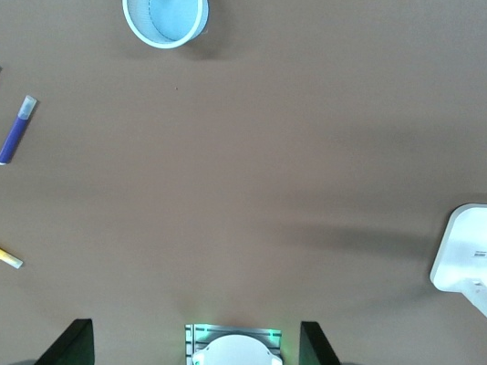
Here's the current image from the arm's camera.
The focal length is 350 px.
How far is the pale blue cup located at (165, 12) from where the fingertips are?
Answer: 17.6 inches, roughly.
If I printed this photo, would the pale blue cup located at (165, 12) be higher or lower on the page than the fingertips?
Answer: In the photo, the pale blue cup located at (165, 12) appears higher than the fingertips.
